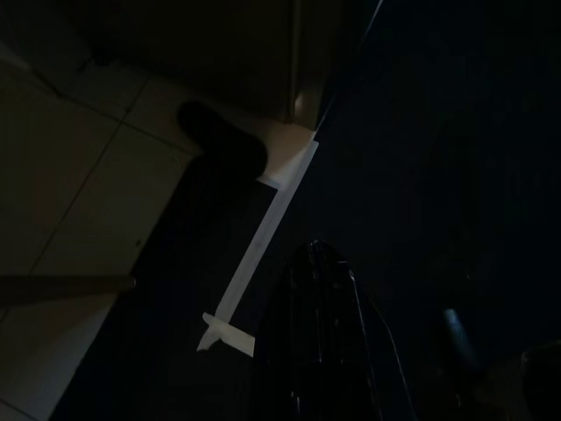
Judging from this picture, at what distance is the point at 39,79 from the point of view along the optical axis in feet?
2.602

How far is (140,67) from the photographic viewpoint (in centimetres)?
85.2

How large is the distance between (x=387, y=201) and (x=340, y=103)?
0.251 m

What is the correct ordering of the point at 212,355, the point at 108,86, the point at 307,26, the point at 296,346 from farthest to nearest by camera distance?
the point at 108,86 → the point at 212,355 → the point at 307,26 → the point at 296,346

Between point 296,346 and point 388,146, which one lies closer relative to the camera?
point 296,346

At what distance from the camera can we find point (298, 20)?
48.1 centimetres

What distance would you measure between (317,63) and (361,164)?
11.31 inches

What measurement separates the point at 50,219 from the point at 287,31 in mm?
653

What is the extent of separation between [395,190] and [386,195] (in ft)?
0.077

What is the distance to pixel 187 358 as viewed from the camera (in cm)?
70.9

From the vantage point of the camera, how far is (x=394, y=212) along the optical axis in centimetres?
76.3

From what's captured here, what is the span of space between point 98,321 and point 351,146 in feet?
2.142

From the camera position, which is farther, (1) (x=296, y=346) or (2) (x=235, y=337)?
(2) (x=235, y=337)

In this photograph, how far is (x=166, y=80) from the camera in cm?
85.2

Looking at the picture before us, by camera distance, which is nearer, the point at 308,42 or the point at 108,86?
the point at 308,42

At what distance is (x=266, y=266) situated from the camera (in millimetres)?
742

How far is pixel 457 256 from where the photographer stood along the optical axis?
740 mm

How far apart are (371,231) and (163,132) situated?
1.691 feet

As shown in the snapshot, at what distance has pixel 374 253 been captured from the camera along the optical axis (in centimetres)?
74.3

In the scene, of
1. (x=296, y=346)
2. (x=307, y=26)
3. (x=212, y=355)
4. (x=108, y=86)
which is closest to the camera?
(x=296, y=346)

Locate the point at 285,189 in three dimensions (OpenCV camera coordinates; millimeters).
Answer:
(5, -43, 778)

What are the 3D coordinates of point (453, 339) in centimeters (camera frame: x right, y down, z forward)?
(33.0, 25.3, 69.0)

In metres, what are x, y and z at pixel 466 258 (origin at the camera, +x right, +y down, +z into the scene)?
(0.380, 0.102, 0.739)
